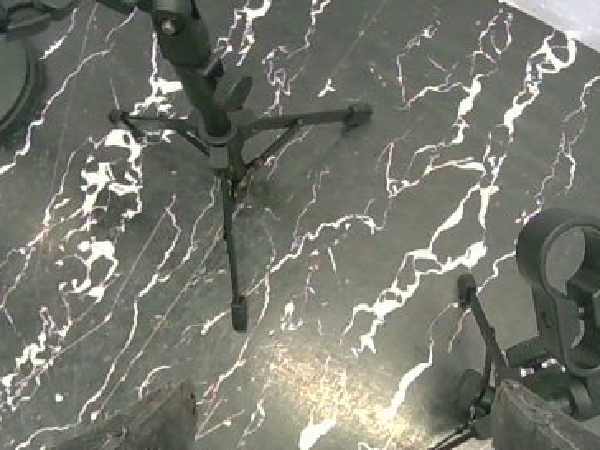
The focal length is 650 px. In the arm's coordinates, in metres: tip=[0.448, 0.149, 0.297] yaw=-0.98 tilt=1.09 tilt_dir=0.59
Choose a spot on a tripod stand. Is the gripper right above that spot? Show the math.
Tripod stand: at (220, 126)
Where the gripper would land: (340, 438)
Gap right in the image ~ -0.069 m
Gap up in the image ~ 0.165 m
Image right, in the arm's axes = (cos(yaw), sin(yaw)) = (cos(-0.98), sin(-0.98)) = (0.557, -0.830)
Image up, in the arm's axes = (-sin(yaw), cos(yaw)) = (0.830, 0.557)
Move = gap right * image right + gap up * image up = -0.069 * (0.557, -0.830) + 0.165 * (0.830, 0.557) = (0.099, 0.149) m
Target = tip + move = (0.448, 0.149) + (0.099, 0.149) = (0.547, 0.298) m
Distance to move = sqrt(0.099**2 + 0.149**2) = 0.179 m
Lined up (within 0.02 m)? 0.179 >= 0.02, so no
